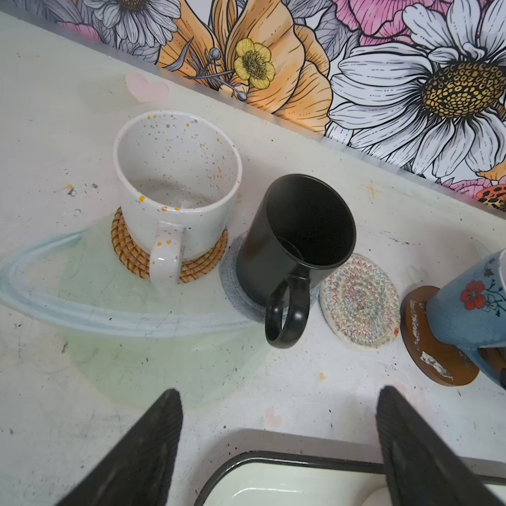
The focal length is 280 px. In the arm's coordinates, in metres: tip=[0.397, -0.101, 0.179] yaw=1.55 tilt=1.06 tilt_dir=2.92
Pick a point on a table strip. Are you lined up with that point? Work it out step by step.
Table strip: at (324, 381)
Going straight down, the gripper lands at: (207, 424)
Gap right in the picture ~ 0.107 m
Gap up in the picture ~ 0.033 m
Picture right, in the arm's axes = (cos(yaw), sin(yaw)) = (cos(1.55), sin(1.55)) = (0.021, 1.000)
Picture up, in the arm's axes = (-sin(yaw), cos(yaw)) = (-1.000, 0.021)
Move = gap right * picture right + gap up * picture up = 0.107 * (0.021, 1.000) + 0.033 * (-1.000, 0.021) = (-0.031, 0.108) m
Target = tip + move = (0.397, -0.101) + (-0.031, 0.108) = (0.366, 0.007) m
Distance to move = sqrt((-0.031)**2 + 0.108**2) = 0.112 m
Lined up (within 0.02 m)? 0.112 >= 0.02, so no
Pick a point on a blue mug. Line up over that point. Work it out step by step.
Blue mug: at (496, 302)
Going straight down, the gripper lands at: (207, 424)
Gap right in the picture ~ 0.227 m
Gap up in the picture ~ 0.085 m
Picture right, in the arm's axes = (cos(yaw), sin(yaw)) = (cos(1.55), sin(1.55)) = (0.021, 1.000)
Picture up, in the arm's axes = (-sin(yaw), cos(yaw)) = (-1.000, 0.021)
Move = gap right * picture right + gap up * picture up = 0.227 * (0.021, 1.000) + 0.085 * (-1.000, 0.021) = (-0.080, 0.229) m
Target = tip + move = (0.397, -0.101) + (-0.080, 0.229) = (0.317, 0.128) m
Distance to move = sqrt((-0.080)**2 + 0.229**2) = 0.243 m
Lined up before the move (within 0.02 m)? 0.243 >= 0.02, so no
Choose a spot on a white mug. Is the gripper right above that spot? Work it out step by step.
White mug: at (178, 175)
Going straight down, the gripper lands at: (207, 424)
Gap right in the picture ~ -0.058 m
Gap up in the picture ~ 0.195 m
Picture right, in the arm's axes = (cos(yaw), sin(yaw)) = (cos(1.55), sin(1.55)) = (0.021, 1.000)
Picture up, in the arm's axes = (-sin(yaw), cos(yaw)) = (-1.000, 0.021)
Move = gap right * picture right + gap up * picture up = -0.058 * (0.021, 1.000) + 0.195 * (-1.000, 0.021) = (-0.196, -0.054) m
Target = tip + move = (0.397, -0.101) + (-0.196, -0.054) = (0.201, -0.155) m
Distance to move = sqrt((-0.196)**2 + (-0.054)**2) = 0.203 m
Lined up (within 0.02 m)? 0.203 >= 0.02, so no
